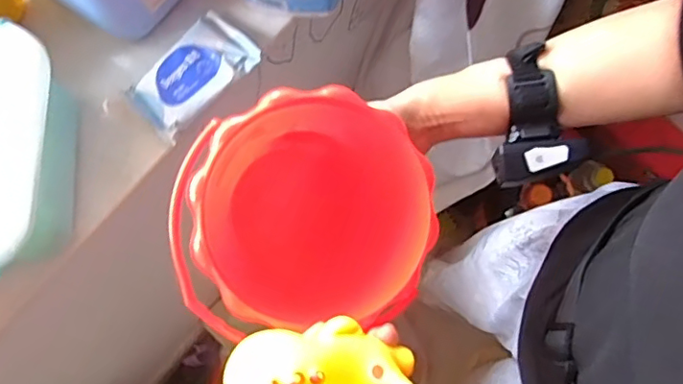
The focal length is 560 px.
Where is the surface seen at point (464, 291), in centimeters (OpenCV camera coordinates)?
(16.7, 13.5, 76.2)

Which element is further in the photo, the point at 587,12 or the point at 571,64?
the point at 587,12

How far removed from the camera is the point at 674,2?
0.40 meters

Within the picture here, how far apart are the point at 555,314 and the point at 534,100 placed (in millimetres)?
164

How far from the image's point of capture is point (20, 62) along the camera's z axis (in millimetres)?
463

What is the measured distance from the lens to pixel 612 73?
0.40 meters

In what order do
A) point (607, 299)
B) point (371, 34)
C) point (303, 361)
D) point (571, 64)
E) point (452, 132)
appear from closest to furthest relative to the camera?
point (303, 361) < point (607, 299) < point (571, 64) < point (452, 132) < point (371, 34)

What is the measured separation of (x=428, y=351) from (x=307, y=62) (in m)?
0.64

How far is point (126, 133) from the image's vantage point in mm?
554

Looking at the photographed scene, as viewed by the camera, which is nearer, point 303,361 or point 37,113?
point 303,361

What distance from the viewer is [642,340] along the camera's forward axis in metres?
0.27

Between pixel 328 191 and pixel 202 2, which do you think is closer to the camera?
pixel 328 191

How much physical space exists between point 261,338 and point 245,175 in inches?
6.47

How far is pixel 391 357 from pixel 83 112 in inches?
15.71

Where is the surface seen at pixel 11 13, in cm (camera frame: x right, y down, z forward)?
(-34.4, -18.6, 58.6)

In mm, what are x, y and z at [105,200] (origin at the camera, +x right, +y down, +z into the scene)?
(-227, 8, 540)

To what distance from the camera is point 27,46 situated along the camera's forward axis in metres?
0.47

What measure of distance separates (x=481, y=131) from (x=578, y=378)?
0.644ft

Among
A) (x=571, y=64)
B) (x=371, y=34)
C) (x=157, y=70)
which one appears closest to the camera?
(x=571, y=64)

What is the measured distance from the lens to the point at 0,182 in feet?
1.47

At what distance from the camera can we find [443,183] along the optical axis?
896 mm

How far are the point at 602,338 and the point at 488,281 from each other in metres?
0.33

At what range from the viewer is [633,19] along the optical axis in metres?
0.41
